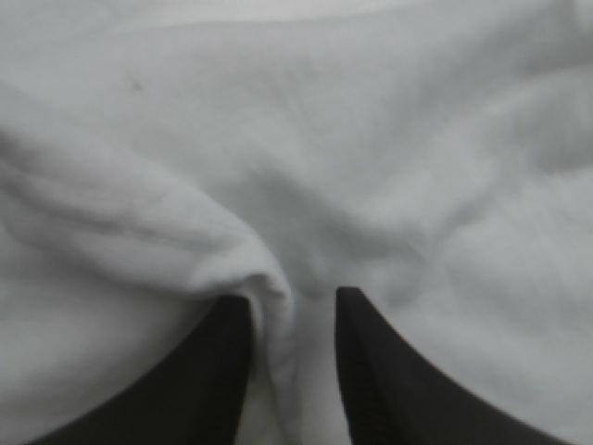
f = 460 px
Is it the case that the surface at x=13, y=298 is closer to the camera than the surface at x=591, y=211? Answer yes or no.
Yes.
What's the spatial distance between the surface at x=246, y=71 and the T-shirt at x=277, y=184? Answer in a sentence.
The estimated distance from the T-shirt at x=277, y=184 to the surface at x=246, y=71 is 3.1 centimeters.
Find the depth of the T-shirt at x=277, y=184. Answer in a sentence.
The T-shirt at x=277, y=184 is at a depth of 11.9 centimeters.
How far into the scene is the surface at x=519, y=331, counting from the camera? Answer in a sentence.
The distance from the camera to the surface at x=519, y=331 is 15.4 centimeters.
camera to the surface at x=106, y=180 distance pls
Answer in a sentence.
Measured from the camera, the surface at x=106, y=180 is 10.1 centimeters away.
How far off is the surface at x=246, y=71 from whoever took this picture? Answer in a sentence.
The scene depth at the surface at x=246, y=71 is 12.0 centimeters.
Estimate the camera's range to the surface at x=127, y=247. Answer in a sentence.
The estimated depth of the surface at x=127, y=247 from the camera is 10.4 centimeters.
